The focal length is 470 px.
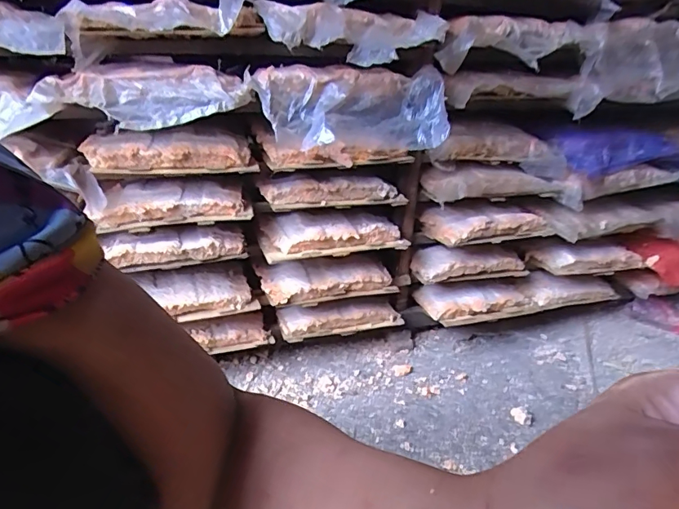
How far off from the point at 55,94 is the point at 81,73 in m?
0.040

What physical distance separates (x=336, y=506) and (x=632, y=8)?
81.4cm

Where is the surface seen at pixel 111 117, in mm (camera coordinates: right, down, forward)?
(-281, -168, 584)

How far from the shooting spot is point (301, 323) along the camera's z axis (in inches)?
33.94

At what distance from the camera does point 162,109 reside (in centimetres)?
60.8

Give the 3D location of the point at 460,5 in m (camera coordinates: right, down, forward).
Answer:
(0.185, -0.381, 0.724)

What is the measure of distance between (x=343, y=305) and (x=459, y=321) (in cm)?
23.0

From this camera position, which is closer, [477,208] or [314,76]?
[314,76]

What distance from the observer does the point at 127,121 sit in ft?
1.931

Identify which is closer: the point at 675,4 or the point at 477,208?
the point at 675,4

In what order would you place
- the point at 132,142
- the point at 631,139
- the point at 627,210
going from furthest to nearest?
1. the point at 627,210
2. the point at 631,139
3. the point at 132,142

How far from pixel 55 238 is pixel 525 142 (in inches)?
31.12

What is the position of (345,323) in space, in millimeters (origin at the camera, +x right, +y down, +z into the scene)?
(11, 129, 888)

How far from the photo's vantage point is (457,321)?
0.920 m

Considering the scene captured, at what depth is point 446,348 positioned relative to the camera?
98.3 centimetres

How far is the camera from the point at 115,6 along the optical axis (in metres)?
0.578

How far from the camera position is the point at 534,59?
2.308 feet

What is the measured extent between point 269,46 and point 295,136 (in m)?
0.145

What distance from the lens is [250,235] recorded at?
0.855 meters

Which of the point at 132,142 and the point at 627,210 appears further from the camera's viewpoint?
the point at 627,210

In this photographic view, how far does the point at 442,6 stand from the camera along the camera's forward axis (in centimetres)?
74.7

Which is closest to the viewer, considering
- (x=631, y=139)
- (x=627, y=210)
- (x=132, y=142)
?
(x=132, y=142)

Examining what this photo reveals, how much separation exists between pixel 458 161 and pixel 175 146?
1.518 feet
